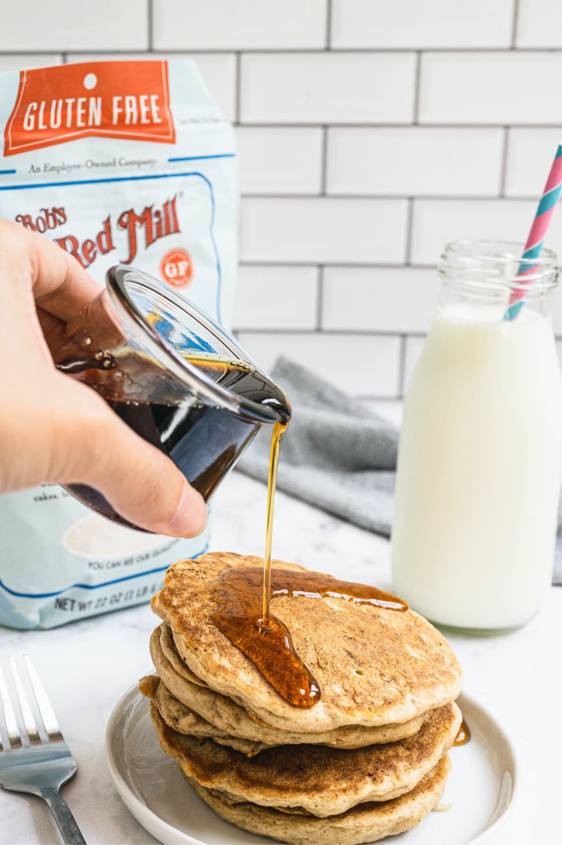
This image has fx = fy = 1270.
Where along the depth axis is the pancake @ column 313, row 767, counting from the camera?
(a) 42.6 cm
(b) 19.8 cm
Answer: (a) 42.6 cm
